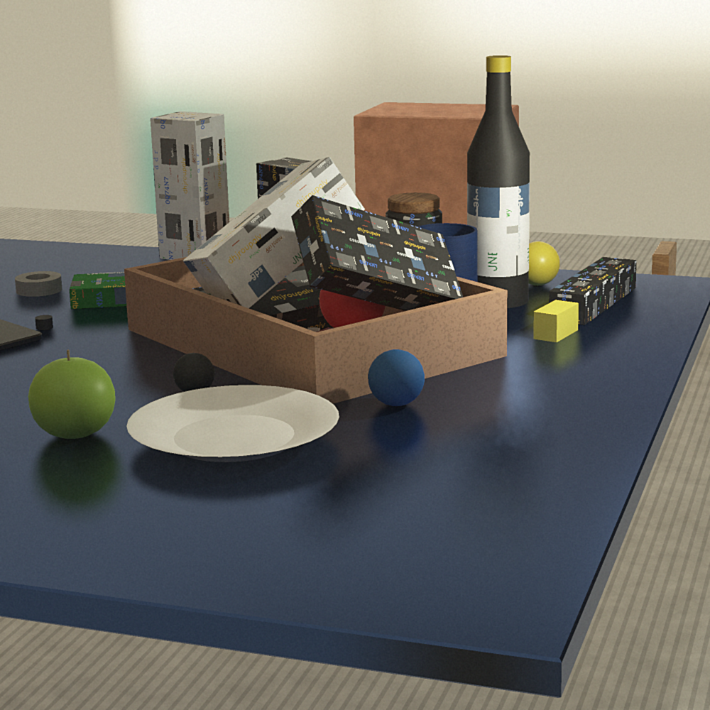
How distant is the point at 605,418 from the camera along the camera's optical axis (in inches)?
57.08

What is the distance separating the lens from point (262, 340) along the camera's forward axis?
1.556m

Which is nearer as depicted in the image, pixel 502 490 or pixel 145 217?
pixel 502 490

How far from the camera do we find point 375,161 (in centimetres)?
450.9

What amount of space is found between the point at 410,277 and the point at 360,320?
0.238 feet

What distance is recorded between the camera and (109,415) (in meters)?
1.428

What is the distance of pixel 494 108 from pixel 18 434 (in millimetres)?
703

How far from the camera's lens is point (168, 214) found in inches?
82.80

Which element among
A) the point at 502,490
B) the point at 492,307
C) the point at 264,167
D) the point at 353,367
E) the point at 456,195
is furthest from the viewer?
the point at 456,195

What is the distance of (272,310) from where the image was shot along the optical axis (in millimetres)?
1703

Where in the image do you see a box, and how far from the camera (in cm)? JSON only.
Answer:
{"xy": [373, 256], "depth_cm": 157.8}

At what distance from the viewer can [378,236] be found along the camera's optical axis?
160.4 cm

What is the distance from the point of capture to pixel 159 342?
5.690 feet

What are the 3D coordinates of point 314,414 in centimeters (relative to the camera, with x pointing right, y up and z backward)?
(-3.9, -5.8, -144.0)

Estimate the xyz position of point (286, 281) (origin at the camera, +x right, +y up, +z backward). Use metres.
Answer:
(-0.081, 0.087, -1.770)

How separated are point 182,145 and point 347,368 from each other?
66.3 cm

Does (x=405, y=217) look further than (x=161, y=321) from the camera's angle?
Yes

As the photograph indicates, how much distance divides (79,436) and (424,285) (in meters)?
0.415
